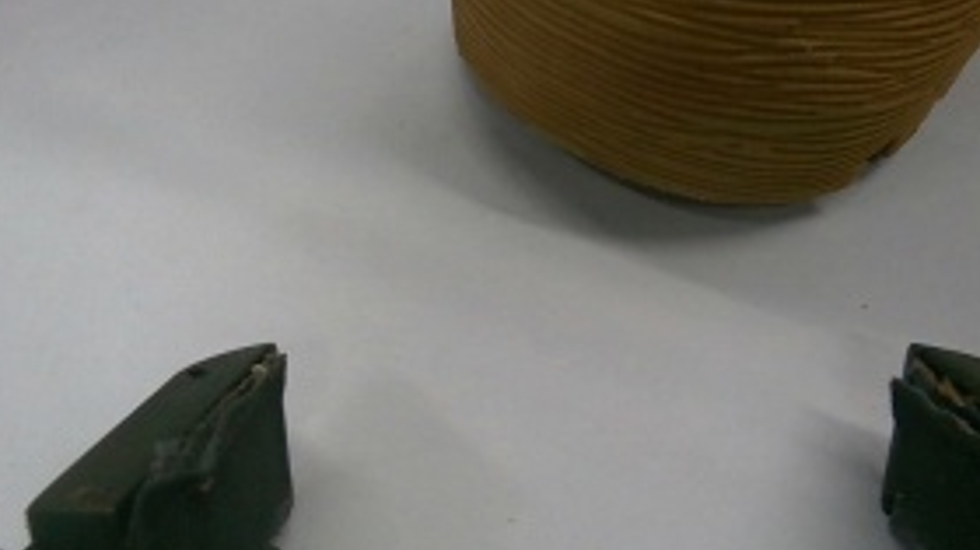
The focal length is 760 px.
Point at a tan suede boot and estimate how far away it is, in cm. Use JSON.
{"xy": [733, 43], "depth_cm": 9.5}
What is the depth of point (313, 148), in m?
0.133
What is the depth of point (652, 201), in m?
0.127
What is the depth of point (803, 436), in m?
0.107
